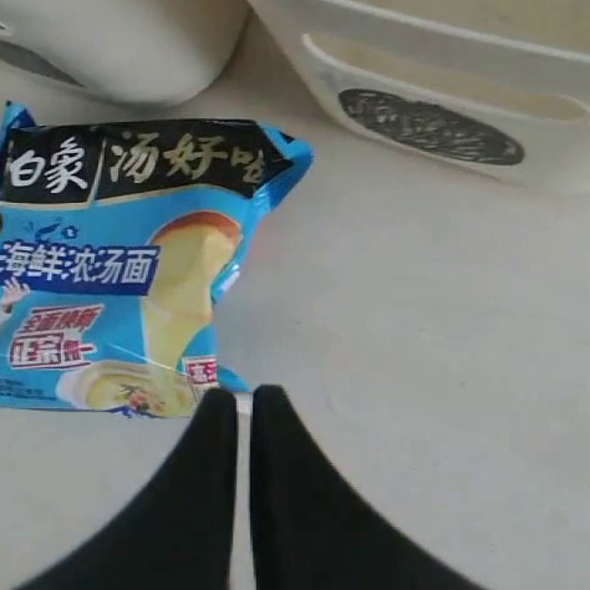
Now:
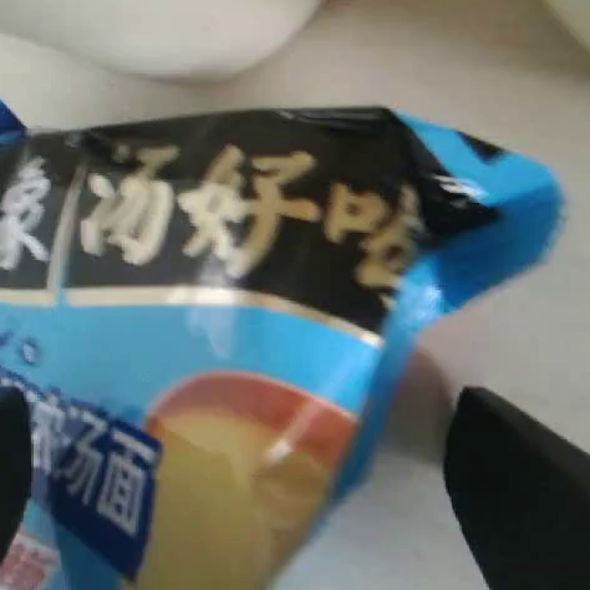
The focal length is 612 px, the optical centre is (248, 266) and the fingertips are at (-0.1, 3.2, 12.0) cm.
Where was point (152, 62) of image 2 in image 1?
[130, 96]
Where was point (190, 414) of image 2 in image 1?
[174, 231]
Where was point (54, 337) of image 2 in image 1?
[86, 222]
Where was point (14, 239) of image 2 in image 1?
[63, 178]
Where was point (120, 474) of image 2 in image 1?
[134, 265]
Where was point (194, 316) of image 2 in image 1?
[172, 198]
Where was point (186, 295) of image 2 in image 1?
[168, 191]
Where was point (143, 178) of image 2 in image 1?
[142, 146]
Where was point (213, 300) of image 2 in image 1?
[182, 190]
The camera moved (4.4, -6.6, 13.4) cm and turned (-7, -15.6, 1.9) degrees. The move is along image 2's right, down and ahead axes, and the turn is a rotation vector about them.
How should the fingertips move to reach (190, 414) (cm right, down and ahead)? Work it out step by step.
Match in image 1: (174, 231)
Lens distortion: small
With the camera's turn undone = (174, 231) rotated by (7, 15.6, -1.9) degrees = (340, 154)
Shift in y = 154 - 414 = -260 px
Pixels from centre = 154 - 266 = -112 px
Depth = (focal length · move down - pixels from centre · move ahead) / shift = (612 · (-6.6) - (-112) · 13.4) / (-260) = (-4039.2 - (-1500.8)) / (-260) = -2538.4 / (-260) = 9.8 cm
Right of the camera = (x - centre x) · depth / focal length = (190 - 248) · 9.8 / 612 = -0.9 cm
Down from the camera = (y - centre y) · depth / focal length = (414 - 266) · 9.8 / 612 = 2.4 cm
Offset = (right, down, depth) - fingertips = (-0.9, 2.4, 9.8) - (-0.1, 3.2, 12.0) = (-0.8, -0.8, -2.2) cm
Would the fingertips close on that exact spot? maybe
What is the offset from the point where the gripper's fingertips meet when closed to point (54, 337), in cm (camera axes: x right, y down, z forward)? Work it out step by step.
Match in image 1: (86, 222)
Lens distortion: small
With the camera's turn undone = (86, 222) rotated by (7, 15.6, -1.9) degrees = (253, 151)
Shift in x = 253 - 54 = 199 px
Pixels from centre = 253 - 248 = 5 px
Depth = (focal length · move right - pixels from centre · move ahead) / shift = (612 · 4.4 - 5 · 13.4) / 199 = (2692.8 - 67) / 199 = 2625.8 / 199 = 13.2 cm
Right of the camera = (x - centre x) · depth / focal length = (54 - 248) · 13.2 / 612 = -4.2 cm
Down from the camera = (y - centre y) · depth / focal length = (337 - 266) · 13.2 / 612 = 1.5 cm
Offset = (right, down, depth) - fingertips = (-4.2, 1.5, 13.2) - (-0.1, 3.2, 12.0) = (-4.1, -1.7, 1.2) cm
Would the fingertips close on that exact spot? no
